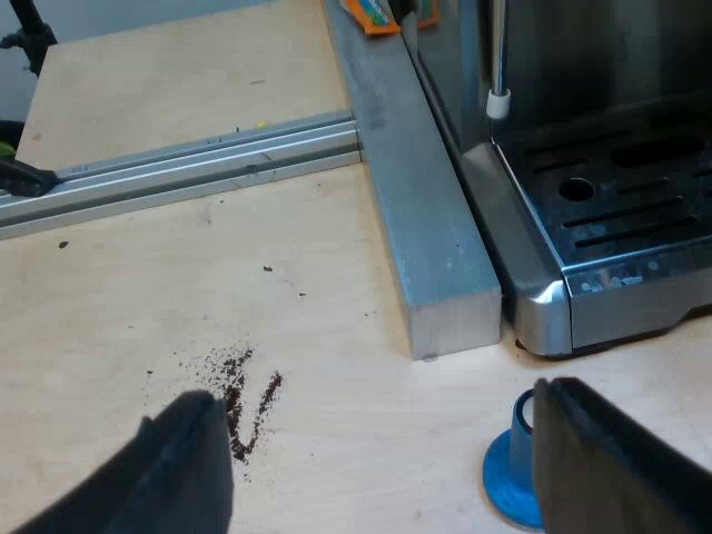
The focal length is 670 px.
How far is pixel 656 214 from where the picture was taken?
0.36 meters

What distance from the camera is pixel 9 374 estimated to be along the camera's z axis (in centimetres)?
42.2

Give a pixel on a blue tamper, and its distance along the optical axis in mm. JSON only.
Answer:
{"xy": [515, 473], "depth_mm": 305}

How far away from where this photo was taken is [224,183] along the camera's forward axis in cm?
50.5

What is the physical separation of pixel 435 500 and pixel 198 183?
29.8 cm

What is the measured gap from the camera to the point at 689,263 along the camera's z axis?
34.4cm

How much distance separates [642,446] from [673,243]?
0.978ft

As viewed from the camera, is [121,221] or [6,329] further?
[121,221]

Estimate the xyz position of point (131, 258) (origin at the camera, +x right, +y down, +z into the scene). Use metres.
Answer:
(-0.164, -0.018, 0.476)

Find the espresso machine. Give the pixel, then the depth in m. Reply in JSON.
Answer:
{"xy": [602, 200], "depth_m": 0.375}

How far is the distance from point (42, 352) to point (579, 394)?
16.05 inches

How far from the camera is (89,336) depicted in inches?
17.08

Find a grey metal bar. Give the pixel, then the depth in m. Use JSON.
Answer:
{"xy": [428, 211], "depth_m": 0.396}

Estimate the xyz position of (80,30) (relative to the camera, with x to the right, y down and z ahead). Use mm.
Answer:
(-393, -351, 941)

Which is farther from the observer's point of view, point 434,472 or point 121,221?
point 121,221

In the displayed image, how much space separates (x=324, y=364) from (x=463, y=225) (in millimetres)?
114

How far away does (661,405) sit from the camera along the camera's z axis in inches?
13.75

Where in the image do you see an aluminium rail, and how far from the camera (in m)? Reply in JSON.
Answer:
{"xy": [190, 168], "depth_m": 0.495}

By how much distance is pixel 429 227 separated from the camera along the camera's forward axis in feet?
1.27

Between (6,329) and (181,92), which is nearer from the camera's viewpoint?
(6,329)

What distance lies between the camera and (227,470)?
0.351 feet
